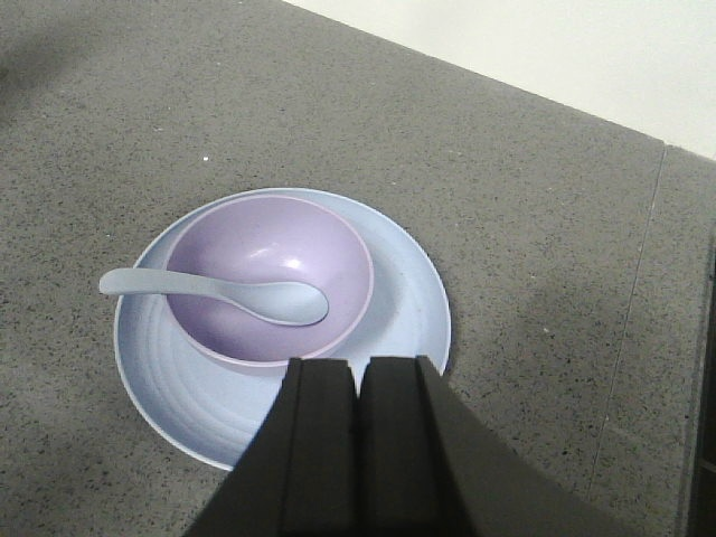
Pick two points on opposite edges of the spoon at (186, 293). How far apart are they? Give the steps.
Physical span ≈ 15.1 cm
Endpoints: (98, 285), (327, 307)
Apparent span = √((327 - 98)² + (307 - 285)²) = 230 px
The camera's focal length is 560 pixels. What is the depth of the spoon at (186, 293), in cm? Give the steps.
Depth = focal length × physical span / apparent span = 560 × 15.1 / 230 = 36.8 cm
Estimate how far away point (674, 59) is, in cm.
53.1
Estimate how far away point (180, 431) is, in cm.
33.0
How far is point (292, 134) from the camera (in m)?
0.532
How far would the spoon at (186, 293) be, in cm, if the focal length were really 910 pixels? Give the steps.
Depth = focal length × physical span / apparent span = 910 × 15.1 / 230 = 59.7 cm
